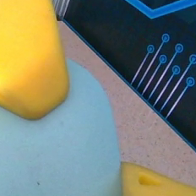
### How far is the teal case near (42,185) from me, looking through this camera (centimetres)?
7.8

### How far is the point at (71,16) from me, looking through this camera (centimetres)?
90.9

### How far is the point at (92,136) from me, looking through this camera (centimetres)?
8.8

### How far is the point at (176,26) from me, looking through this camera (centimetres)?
66.7

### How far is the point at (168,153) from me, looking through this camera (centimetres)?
61.2

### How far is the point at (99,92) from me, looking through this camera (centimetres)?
9.6

